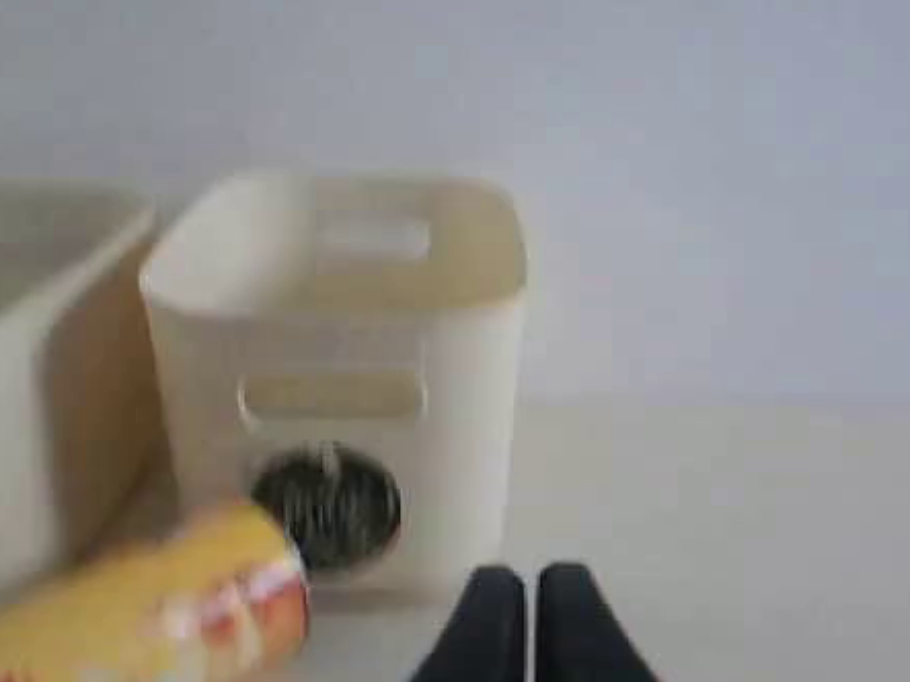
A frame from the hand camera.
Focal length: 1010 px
In the gripper frame, how far must I translate up or down so I'm aligned with the yellow chip can located at column 93, row 652? Give it in cm.
14.9 down
If we only count the gripper's forward direction, how far is the yellow chip can located at column 93, row 652 from the fingertips? Give it in cm. Number only.
20.2
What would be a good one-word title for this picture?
Bins
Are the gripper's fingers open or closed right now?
The gripper looks closed or very nearly so, with only a thin gap between its fingers.
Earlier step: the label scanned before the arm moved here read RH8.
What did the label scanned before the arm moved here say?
The scanned label read RH8.
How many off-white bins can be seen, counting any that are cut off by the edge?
Two bins
